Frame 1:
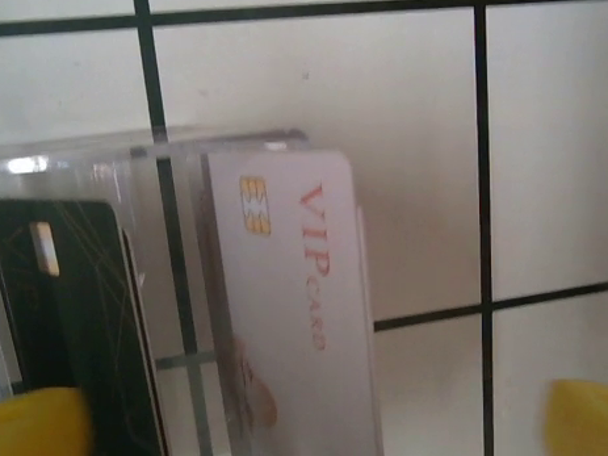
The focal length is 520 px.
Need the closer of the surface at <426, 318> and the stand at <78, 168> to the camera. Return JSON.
{"value": "stand at <78, 168>"}

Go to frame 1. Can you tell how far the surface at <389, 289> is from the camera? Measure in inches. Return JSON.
{"value_in": 6.7}

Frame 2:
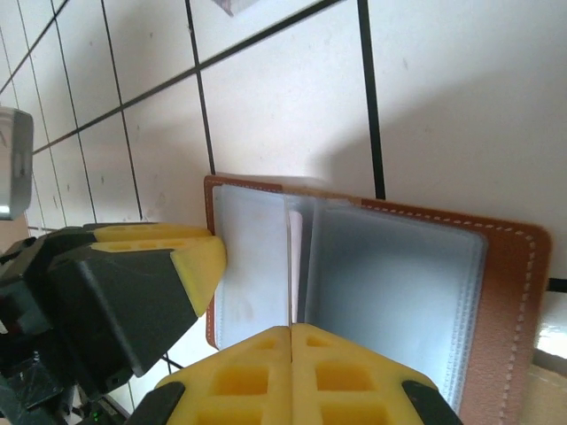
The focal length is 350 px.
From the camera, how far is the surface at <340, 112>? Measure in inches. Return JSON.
{"value_in": 5.3}

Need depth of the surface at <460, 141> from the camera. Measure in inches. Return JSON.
{"value_in": 4.2}

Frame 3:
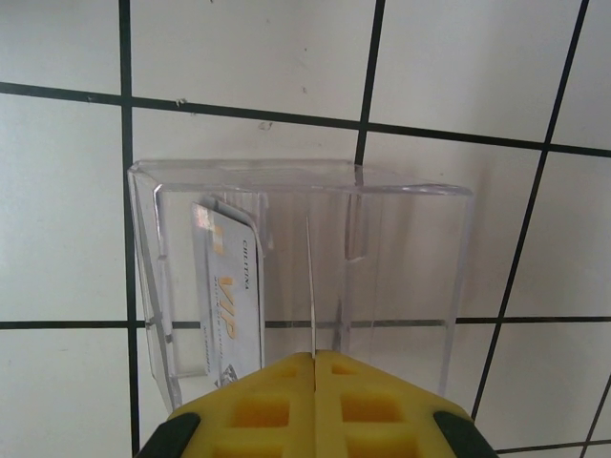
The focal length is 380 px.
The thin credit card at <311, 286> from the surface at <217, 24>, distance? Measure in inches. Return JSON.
{"value_in": 4.7}

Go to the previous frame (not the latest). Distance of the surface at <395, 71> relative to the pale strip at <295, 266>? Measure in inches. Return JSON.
{"value_in": 3.4}

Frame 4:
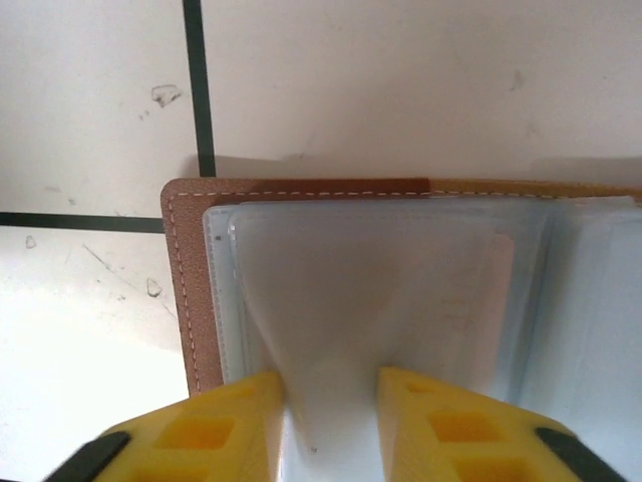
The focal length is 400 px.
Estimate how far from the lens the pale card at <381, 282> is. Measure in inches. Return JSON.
{"value_in": 3.2}

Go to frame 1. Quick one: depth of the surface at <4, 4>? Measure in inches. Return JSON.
{"value_in": 5.2}

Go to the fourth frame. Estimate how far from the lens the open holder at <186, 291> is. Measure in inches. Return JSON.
{"value_in": 3.7}

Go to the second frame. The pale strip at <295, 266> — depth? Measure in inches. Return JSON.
{"value_in": 6.1}

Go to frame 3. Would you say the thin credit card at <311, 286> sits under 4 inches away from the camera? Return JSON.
{"value": false}

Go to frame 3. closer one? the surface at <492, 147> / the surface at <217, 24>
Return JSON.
{"value": "surface at <217, 24>"}

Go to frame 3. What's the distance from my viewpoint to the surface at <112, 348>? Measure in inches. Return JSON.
{"value_in": 7.0}

